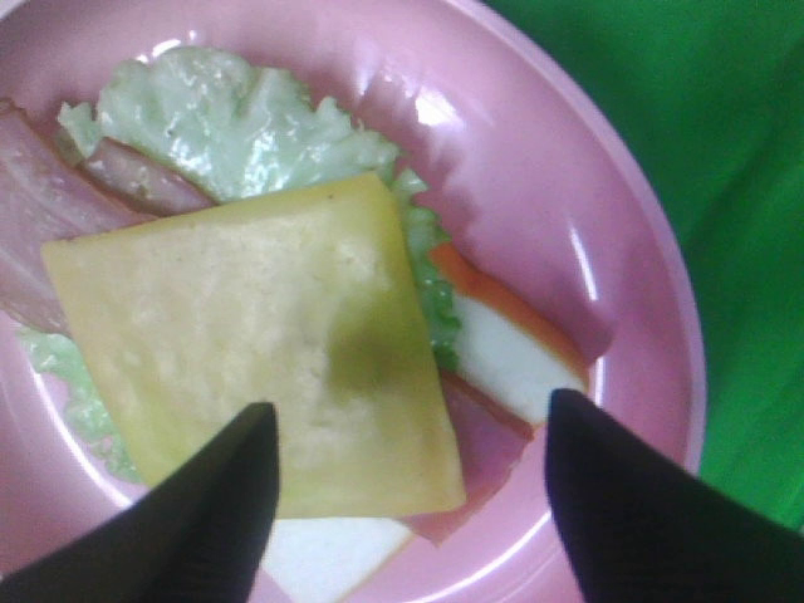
How much more forward travel do the fingers need to be level with the bacon strip located at (48, 204)? Answer: roughly 45 mm
For alignment with the plate located at (540, 194), what lateral step should the arm take? Answer: 34 mm to the right
How much reach is still needed along the approach axis to get level with the cheese located at (274, 298)? Answer: roughly 27 mm
